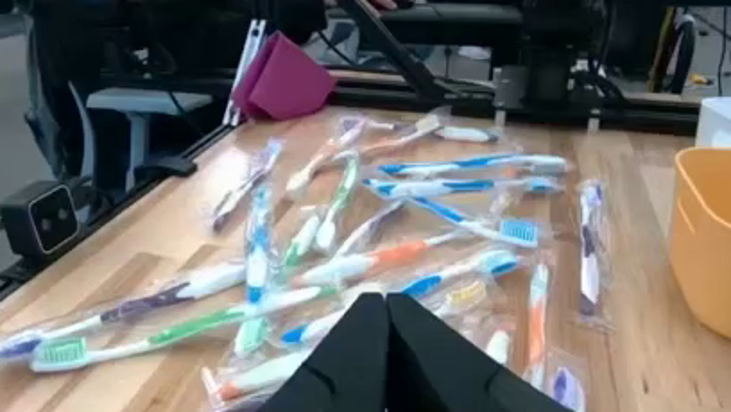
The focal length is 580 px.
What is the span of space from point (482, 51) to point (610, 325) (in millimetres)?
840

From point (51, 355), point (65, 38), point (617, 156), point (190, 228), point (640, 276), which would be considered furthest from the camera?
point (65, 38)

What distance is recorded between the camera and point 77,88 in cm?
85.1

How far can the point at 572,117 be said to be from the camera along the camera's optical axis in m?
0.712

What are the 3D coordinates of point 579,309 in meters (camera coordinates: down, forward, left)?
(0.068, 0.392, -0.141)

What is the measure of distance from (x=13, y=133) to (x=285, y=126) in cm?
283.1

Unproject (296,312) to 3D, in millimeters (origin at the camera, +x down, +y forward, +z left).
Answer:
(67, 364, 44)

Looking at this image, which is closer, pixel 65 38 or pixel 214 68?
pixel 65 38

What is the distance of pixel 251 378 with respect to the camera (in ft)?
1.046

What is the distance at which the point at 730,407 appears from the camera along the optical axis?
32.0 cm

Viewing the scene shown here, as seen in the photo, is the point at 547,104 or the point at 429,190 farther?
the point at 547,104

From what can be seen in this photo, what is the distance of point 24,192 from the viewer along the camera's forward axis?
414mm

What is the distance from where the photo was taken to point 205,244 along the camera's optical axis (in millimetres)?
456

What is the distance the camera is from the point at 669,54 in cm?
144.6

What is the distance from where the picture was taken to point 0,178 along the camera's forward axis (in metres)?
2.425

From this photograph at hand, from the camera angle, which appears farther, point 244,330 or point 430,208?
point 430,208

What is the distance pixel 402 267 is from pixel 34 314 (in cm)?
25.4

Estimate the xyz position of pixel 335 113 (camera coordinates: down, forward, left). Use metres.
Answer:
(-0.118, 0.752, 0.039)

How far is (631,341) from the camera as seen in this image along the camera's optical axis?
1.203 feet

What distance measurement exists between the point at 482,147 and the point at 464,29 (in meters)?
0.515

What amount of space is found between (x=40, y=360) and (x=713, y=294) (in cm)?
40.1

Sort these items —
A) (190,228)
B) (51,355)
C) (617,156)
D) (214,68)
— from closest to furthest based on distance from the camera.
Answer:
(51,355)
(190,228)
(617,156)
(214,68)

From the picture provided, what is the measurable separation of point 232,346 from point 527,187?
31.9cm
